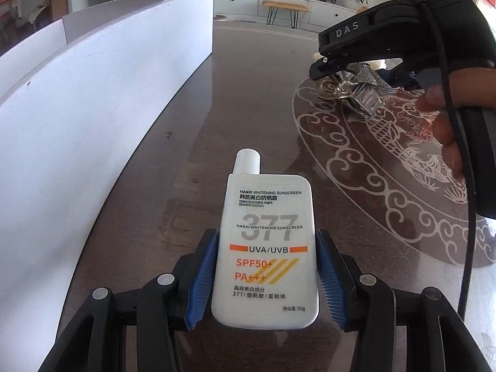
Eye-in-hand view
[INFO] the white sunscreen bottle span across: 4.4 centimetres
